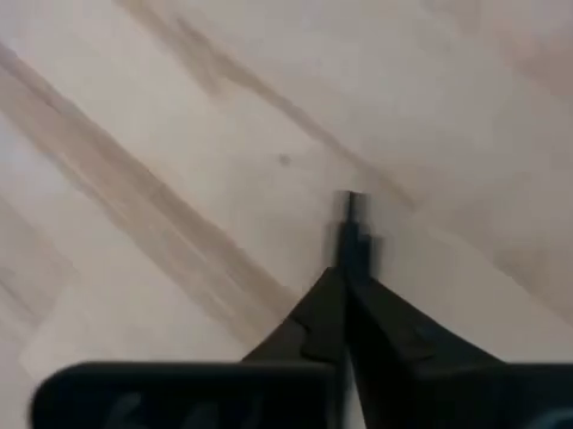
Input: If I'm looking through this camera, how far away is the point at (559,396)? Use meters. No need to be exact.
Output: 0.03 m.
Input: Let me know the depth of the point at (400,161). Use meters. No need to be exact.
Output: 0.11 m.
Input: Given the point at (490,103) and the point at (115,124), return the one farther from the camera.
Output: The point at (115,124).
